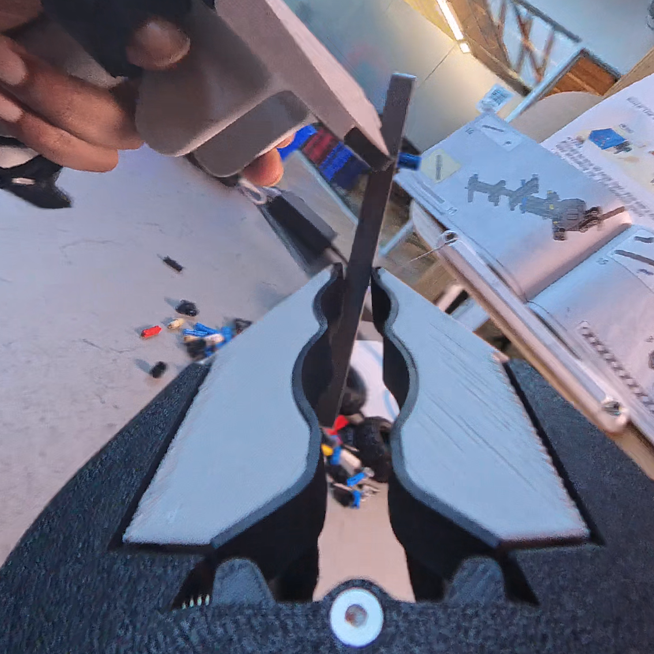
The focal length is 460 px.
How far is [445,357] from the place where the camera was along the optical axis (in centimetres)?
9.6

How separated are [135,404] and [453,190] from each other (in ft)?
1.10

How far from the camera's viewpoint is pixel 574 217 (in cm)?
38.6

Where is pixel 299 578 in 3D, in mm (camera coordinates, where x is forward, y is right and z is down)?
(243, -12, 128)

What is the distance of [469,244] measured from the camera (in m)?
0.40

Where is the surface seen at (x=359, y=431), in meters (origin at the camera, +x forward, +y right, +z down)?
(0.370, 0.029, 0.081)

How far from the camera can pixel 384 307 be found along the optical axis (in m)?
0.12

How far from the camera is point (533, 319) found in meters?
0.36

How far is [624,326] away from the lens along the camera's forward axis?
346 mm

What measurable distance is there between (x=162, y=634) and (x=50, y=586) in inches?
0.75

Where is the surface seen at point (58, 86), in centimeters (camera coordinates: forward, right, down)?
(16.3, -8.9, -8.1)

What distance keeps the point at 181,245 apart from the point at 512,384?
1.240 ft

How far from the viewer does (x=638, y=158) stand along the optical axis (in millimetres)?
406

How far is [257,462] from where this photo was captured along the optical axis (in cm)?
7.6

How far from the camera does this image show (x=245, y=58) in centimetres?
13.9
